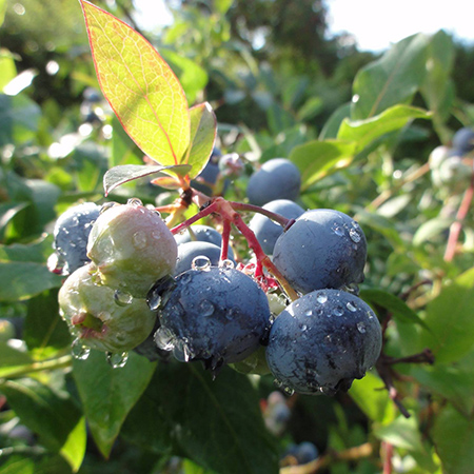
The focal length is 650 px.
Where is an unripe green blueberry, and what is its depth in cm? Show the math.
Location: (103, 314)
Opposite edges: (61, 289), (144, 338)
Size in the image = sqrt((144 - 61)^2 + (338 - 289)^2) = 96 px
True size ≈ 1.3 cm
Distance from the camera = focal length * true size / size in the image = 650 * 1.3 / 96 = 8.8 cm
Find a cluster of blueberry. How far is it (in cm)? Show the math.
Location: (222, 295)
Opposite edges: (64, 270), (374, 314)
Size in the image = sqrt((374 - 64)^2 + (314 - 270)^2) = 313 px
True size ≈ 4.2 cm
Distance from the camera = focal length * true size / size in the image = 650 * 4.2 / 313 = 8.7 cm
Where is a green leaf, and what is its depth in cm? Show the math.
Location: (110, 393)
Opposite edges: (97, 446), (131, 353)
Size in the image = sqrt((131 - 97)^2 + (446 - 353)^2) = 99 px
True size ≈ 1.7 cm
Distance from the camera = focal length * true size / size in the image = 650 * 1.7 / 99 = 11.2 cm
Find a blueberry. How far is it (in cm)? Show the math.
Location: (323, 342)
Opposite edges: (270, 369), (375, 316)
Size in the image = sqrt((375 - 270)^2 + (369 - 316)^2) = 118 px
True size ≈ 1.5 cm
Distance from the camera = focal length * true size / size in the image = 650 * 1.5 / 118 = 8.3 cm
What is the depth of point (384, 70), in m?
0.15
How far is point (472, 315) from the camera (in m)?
0.14
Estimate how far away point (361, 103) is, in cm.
15.2
